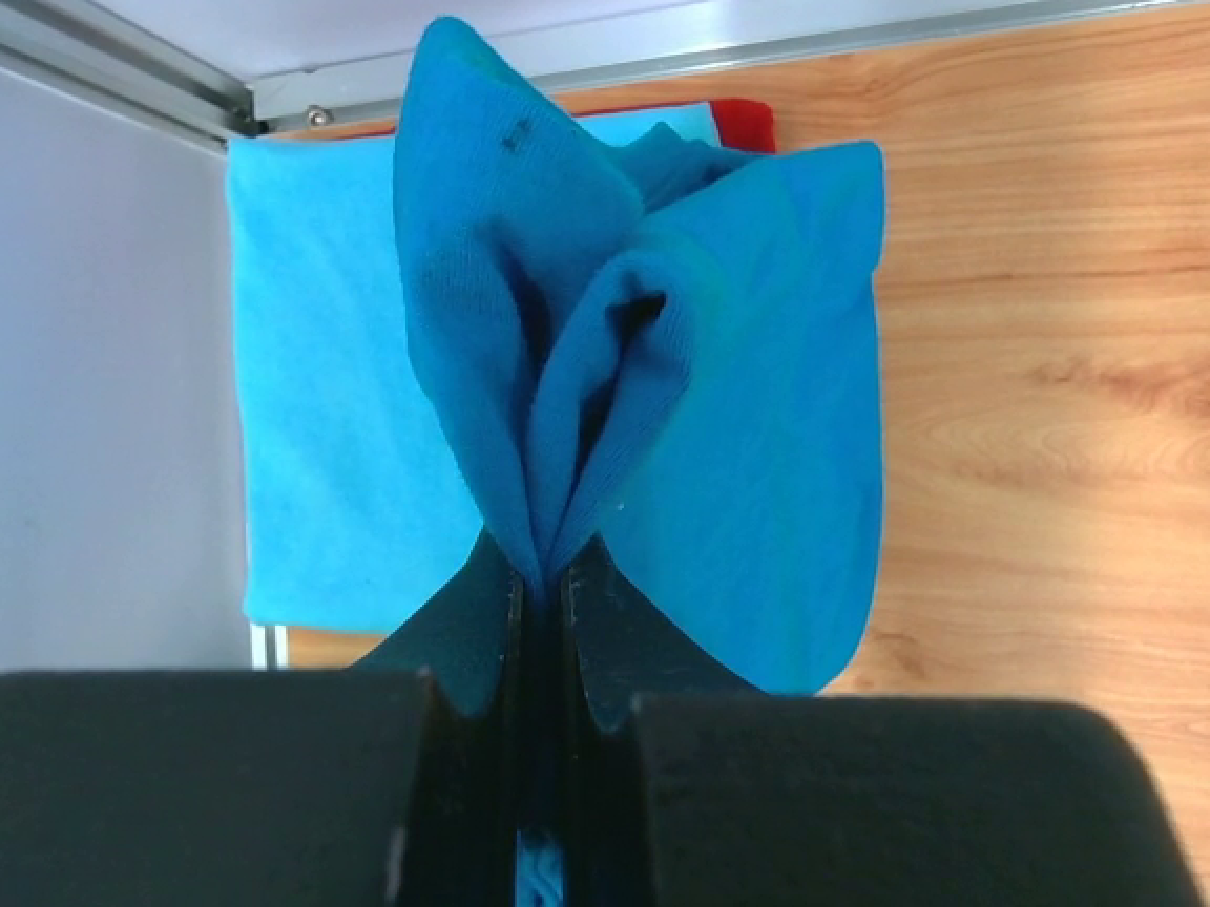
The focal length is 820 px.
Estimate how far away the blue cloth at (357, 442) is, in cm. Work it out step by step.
True size ≈ 21.1 cm
Edges: (344, 141), (366, 631)
Apparent size = √((366 - 344)² + (631 - 141)²) = 490 px
Distance = focal length · true size / apparent size = 820 · 21.1 / 490 = 35.3 cm
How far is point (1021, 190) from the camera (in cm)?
30.8
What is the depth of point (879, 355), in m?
0.324
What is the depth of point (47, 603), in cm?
35.2
